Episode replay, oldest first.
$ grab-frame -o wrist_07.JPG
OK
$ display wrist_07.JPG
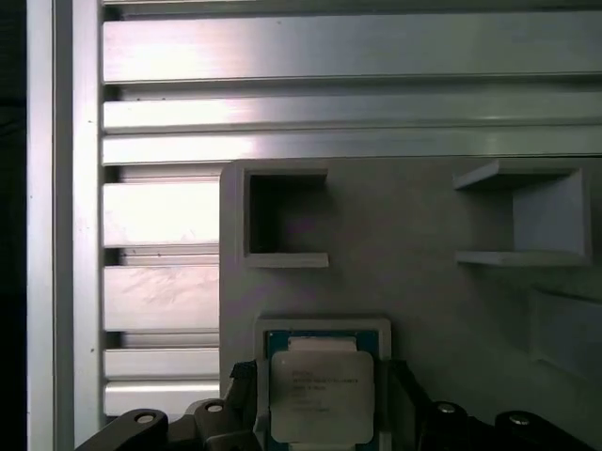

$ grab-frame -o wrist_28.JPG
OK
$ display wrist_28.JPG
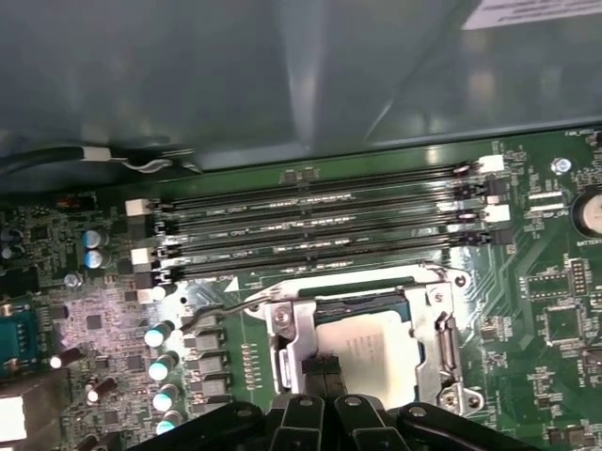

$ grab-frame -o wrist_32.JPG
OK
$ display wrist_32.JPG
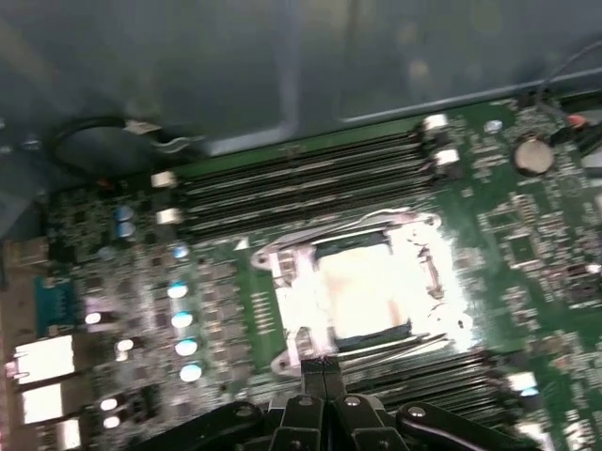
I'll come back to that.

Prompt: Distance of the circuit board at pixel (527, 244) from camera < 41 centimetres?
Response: yes

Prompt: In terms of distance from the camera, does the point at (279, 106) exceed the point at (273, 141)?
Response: no

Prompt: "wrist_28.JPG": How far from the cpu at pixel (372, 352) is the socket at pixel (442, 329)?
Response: ~3.3 centimetres

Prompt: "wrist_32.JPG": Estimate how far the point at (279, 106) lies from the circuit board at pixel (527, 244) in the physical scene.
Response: ~15.2 centimetres

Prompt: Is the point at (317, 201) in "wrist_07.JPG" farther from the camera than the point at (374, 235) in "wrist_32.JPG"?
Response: no

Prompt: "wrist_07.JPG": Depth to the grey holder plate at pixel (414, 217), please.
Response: ~17.1 centimetres

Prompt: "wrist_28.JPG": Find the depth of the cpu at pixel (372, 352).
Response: ~16.2 centimetres

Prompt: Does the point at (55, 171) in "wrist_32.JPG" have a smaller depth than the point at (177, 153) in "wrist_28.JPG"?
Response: no

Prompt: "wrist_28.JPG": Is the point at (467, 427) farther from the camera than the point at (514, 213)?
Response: no

